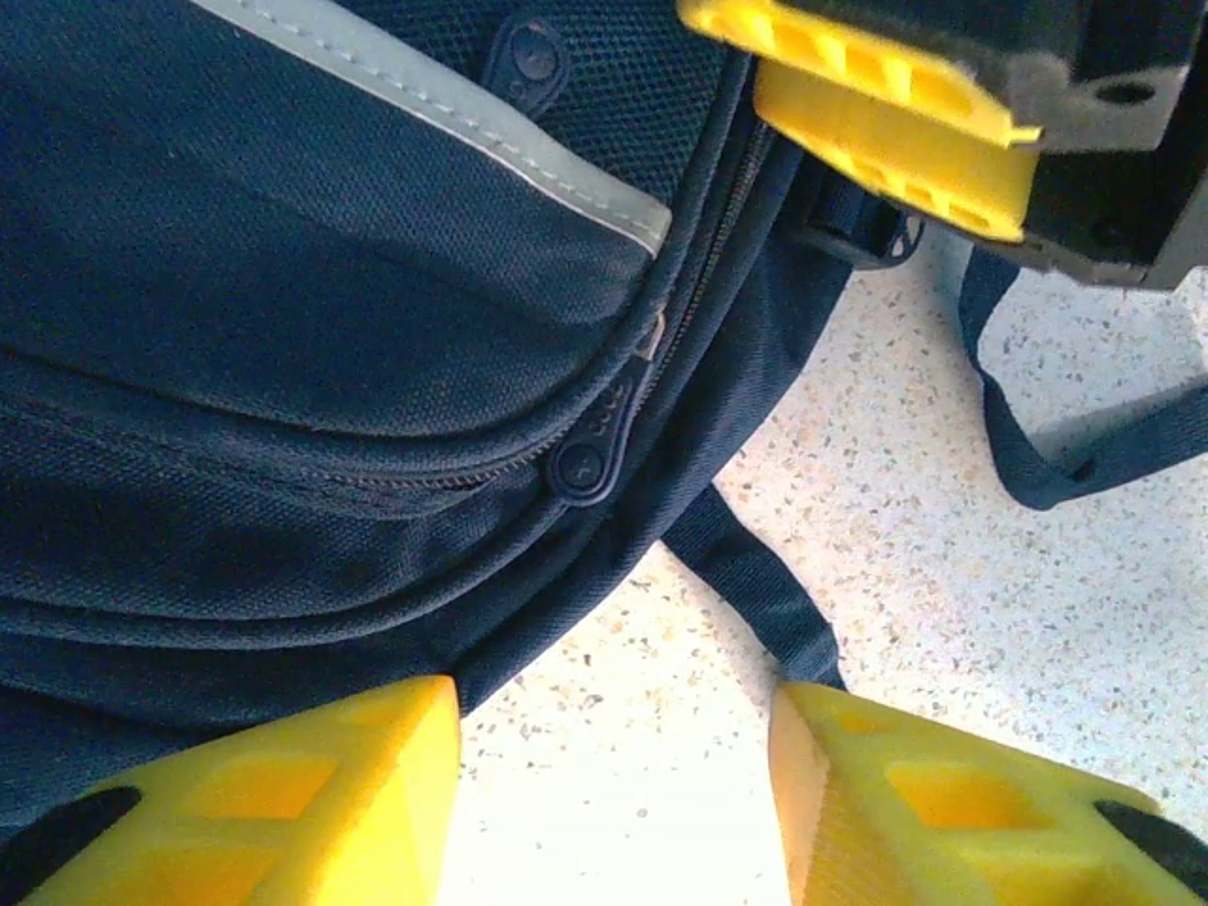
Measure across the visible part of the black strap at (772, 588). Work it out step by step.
Physical size ≈ 2.0 cm
Edge pixels: (742, 617), (790, 573)
Size in the image = √((790 - 742)² + (617 - 573)²) = 65 px
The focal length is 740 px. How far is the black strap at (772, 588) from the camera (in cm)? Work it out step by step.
Depth = focal length · physical size / size in the image = 740 · 2.0 / 65 = 22.8 cm
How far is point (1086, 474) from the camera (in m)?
0.263
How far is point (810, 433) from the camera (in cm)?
23.4
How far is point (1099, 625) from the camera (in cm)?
26.3
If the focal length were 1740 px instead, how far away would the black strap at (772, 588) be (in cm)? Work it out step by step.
Depth = focal length · physical size / size in the image = 1740 · 2.0 / 65 = 53.5 cm
